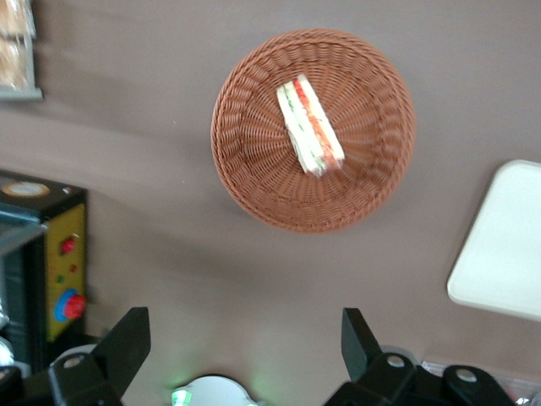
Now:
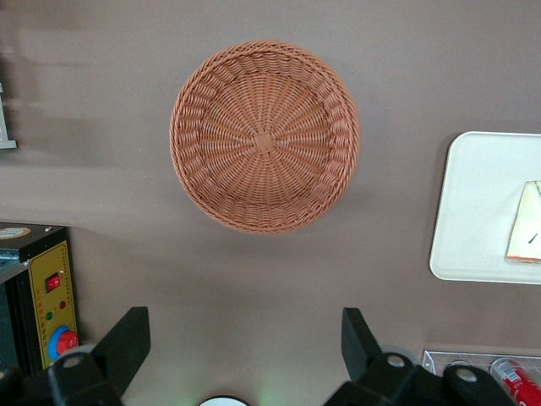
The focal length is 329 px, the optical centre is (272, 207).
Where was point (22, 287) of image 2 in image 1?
[37, 249]
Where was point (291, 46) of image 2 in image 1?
[361, 42]
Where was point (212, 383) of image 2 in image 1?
[210, 362]
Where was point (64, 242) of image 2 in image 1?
[82, 205]
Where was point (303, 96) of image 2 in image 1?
[359, 95]
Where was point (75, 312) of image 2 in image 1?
[84, 277]
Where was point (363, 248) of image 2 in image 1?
[385, 258]
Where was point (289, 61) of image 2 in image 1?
[355, 57]
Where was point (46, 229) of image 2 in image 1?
[65, 190]
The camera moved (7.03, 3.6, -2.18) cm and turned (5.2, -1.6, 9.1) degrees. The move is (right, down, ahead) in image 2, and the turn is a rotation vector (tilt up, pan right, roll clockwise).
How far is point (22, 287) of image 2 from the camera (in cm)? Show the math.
Same point in image 1: (37, 249)
Lens distortion: small
Corrected for the turn = (37, 249) rotated by (-5.2, 1.6, -9.1) degrees = (58, 315)
Parallax in x = 58 - 22 = 36 px
Pixels from centre = 58 - 272 = -214 px
Depth = (focal length * move right - pixels from centre * move ahead) / parallax = (329 * 7.03 - (-214) * (-2.18)) / 36 = (2312.87 - 466.52) / 36 = 1846.35 / 36 = 51.3 cm
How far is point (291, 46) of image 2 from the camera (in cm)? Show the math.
Same point in image 1: (361, 42)
Lens distortion: small
Corrected for the turn = (361, 42) rotated by (-5.2, 1.6, -9.1) degrees = (343, 65)
Parallax in x = 343 - 291 = 52 px
Pixels from centre = 343 - 272 = 71 px
Depth = (focal length * move right - pixels from centre * move ahead) / parallax = (329 * 7.03 - 71 * (-2.18)) / 52 = (2312.87 - (-154.78)) / 52 = 2467.65 / 52 = 47.5 cm
